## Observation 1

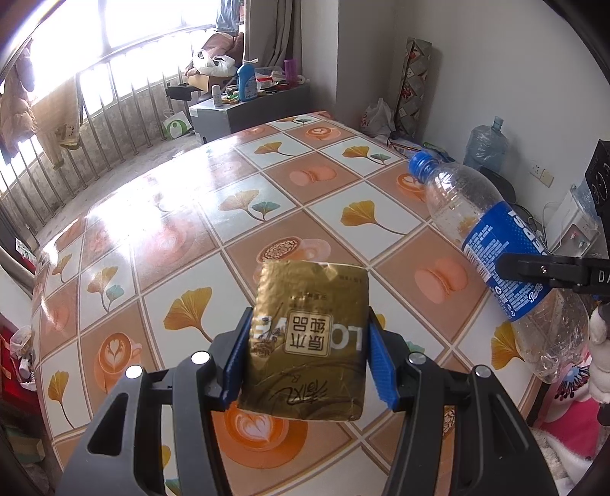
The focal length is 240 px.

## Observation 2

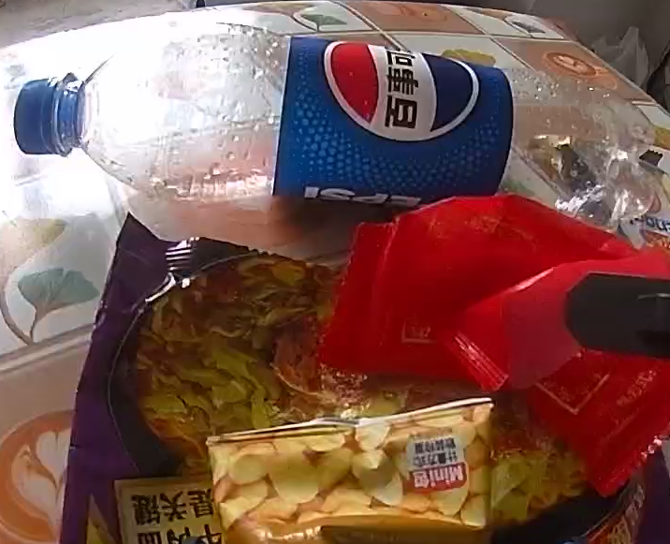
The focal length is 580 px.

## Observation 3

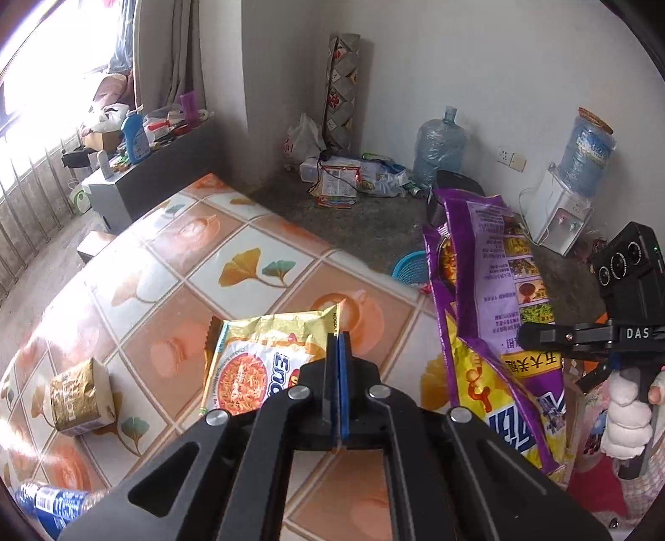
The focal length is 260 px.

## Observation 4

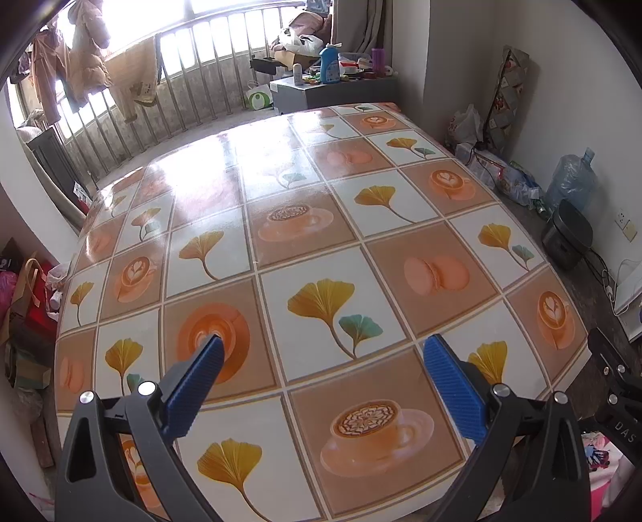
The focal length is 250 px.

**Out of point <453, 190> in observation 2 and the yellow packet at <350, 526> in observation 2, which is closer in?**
yellow packet at <350, 526> in observation 2

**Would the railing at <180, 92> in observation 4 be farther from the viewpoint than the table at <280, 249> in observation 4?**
yes

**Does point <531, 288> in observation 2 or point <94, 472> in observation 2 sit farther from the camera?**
point <531, 288> in observation 2

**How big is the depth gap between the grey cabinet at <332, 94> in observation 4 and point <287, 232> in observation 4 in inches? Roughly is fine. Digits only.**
25

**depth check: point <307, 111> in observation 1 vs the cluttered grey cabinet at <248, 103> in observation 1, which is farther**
point <307, 111> in observation 1

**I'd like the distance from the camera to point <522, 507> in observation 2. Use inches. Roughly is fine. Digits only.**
5

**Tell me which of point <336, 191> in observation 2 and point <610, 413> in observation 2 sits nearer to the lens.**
point <610, 413> in observation 2

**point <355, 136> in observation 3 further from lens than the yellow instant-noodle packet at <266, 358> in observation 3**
yes

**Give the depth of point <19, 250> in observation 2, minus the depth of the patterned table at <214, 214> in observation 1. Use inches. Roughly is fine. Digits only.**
-2

